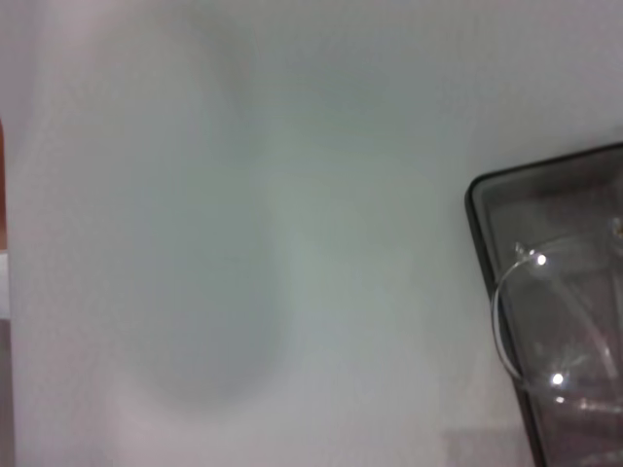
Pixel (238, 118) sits 10.1 in from the camera.
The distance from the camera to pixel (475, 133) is 9.7 in.
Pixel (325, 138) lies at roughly 9.9 in from the camera.
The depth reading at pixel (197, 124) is 10.2 in.
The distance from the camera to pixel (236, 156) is 10.1 in.
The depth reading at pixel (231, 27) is 10.3 in.
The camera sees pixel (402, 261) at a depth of 9.6 in.
